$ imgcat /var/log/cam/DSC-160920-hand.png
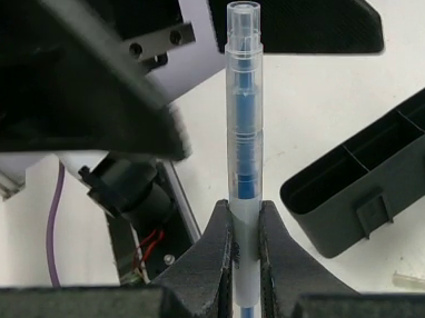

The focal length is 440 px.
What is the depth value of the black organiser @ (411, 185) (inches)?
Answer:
17.7 in
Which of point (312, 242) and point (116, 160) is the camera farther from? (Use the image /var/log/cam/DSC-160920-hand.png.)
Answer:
point (116, 160)
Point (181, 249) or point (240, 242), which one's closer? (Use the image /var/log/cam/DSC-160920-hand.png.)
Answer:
point (240, 242)
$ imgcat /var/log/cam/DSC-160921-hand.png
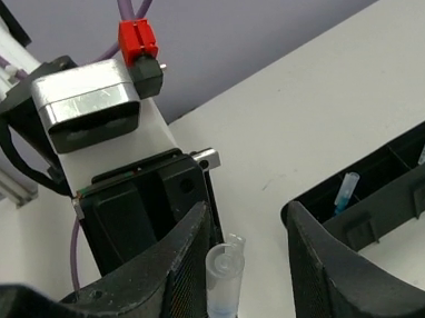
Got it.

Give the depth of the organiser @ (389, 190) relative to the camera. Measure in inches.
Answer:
18.8 in
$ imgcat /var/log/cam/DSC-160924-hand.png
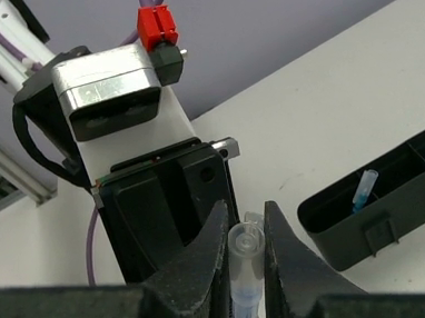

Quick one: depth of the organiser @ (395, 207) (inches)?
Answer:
18.6 in
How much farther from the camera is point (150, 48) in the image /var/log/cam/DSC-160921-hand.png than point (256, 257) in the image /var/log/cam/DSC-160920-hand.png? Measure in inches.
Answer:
3.3 in
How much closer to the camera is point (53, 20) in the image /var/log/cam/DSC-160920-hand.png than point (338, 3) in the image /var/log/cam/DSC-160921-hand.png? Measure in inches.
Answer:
30.2 in
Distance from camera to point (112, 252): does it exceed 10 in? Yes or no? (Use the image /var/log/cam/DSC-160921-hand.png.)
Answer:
no
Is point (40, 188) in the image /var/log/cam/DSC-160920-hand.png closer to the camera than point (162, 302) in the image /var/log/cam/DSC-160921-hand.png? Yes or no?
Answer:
no
